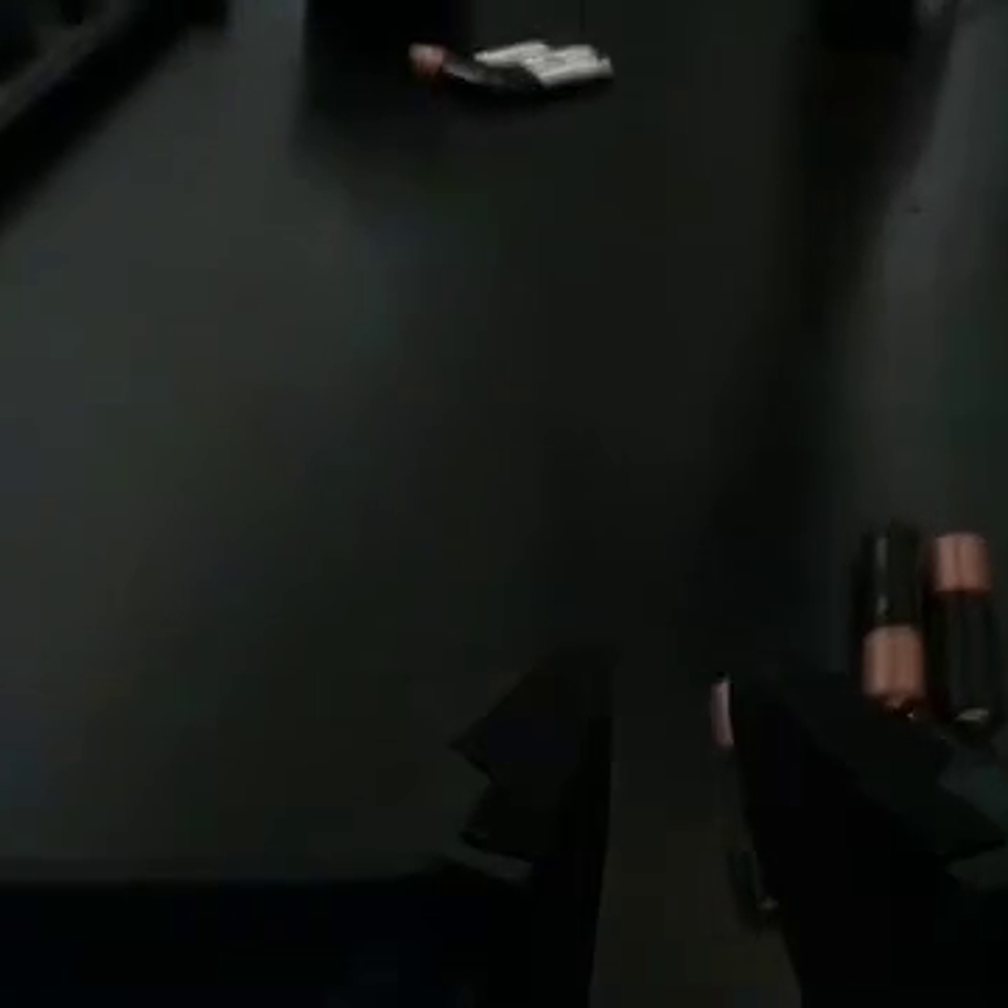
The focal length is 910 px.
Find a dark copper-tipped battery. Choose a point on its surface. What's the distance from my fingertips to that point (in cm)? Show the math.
Where the fingertips would meet: at (667, 670), depth ≈ 11.0 cm
Dark copper-tipped battery: at (964, 639), depth ≈ 21.1 cm
Forward = object depth - fingertip depth = 21.1 - 11.0 = 10.1 cm
Right of the fingertips ≈ 7.9 cm
Down from the fingertips ≈ 1.1 cm
Total distance = √(forward² + right² + down²) = √(10.1² + 7.9² + 1.1²) = 12.9 cm
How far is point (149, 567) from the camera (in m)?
0.255
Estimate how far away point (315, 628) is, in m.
0.238
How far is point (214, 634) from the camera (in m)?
0.239
